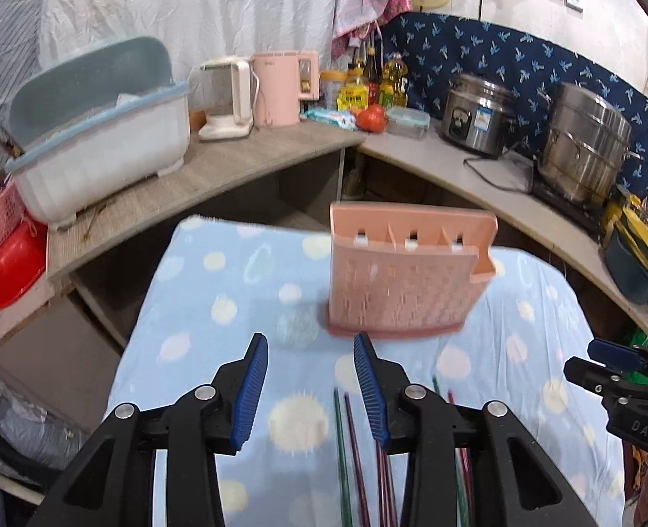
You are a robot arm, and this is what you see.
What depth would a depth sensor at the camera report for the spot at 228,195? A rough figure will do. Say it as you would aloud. One hundred one centimetres
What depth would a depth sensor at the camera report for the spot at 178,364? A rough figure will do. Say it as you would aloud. Twenty-eight centimetres
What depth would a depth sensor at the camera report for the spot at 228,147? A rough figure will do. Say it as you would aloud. Sixty-one centimetres
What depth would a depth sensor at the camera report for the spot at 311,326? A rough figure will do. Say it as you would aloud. Thirty-four centimetres
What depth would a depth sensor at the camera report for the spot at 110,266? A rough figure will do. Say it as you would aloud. Fifty-two centimetres
